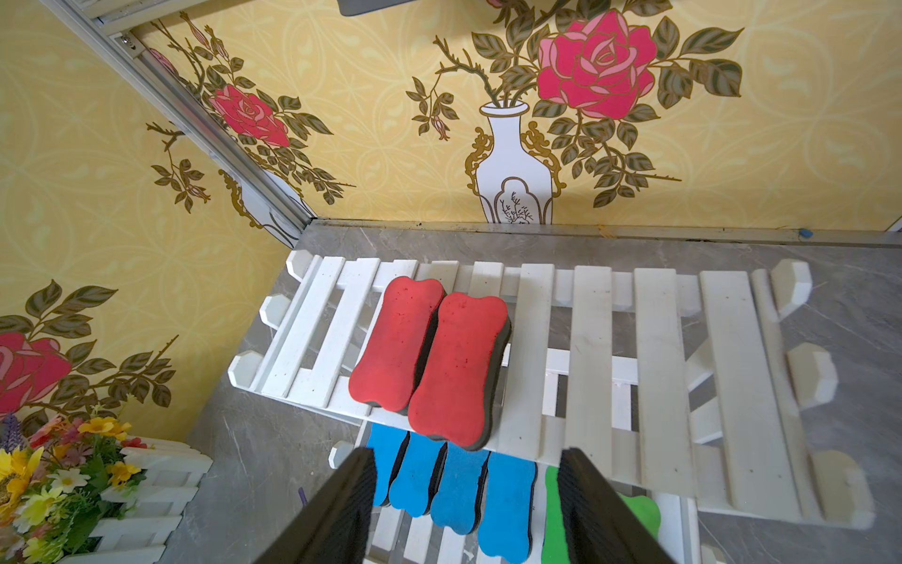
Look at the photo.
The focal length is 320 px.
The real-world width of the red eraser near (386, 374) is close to 3 centimeters.
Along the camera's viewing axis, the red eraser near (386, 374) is 16 centimeters out.
